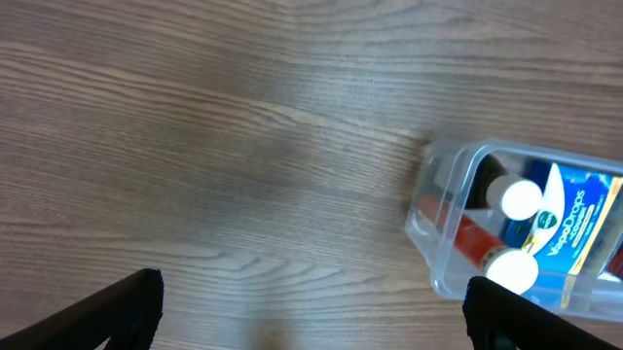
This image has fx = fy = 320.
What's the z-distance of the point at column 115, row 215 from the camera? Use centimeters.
It's roughly 31.8 cm from the lens.
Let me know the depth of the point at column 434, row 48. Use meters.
Roughly 0.305 m.
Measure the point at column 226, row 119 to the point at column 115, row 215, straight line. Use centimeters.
I get 15.1 cm.
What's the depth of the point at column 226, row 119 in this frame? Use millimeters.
It's roughly 305 mm from the lens.
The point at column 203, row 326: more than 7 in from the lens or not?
yes
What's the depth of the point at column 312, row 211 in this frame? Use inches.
About 13.2 in from the camera.
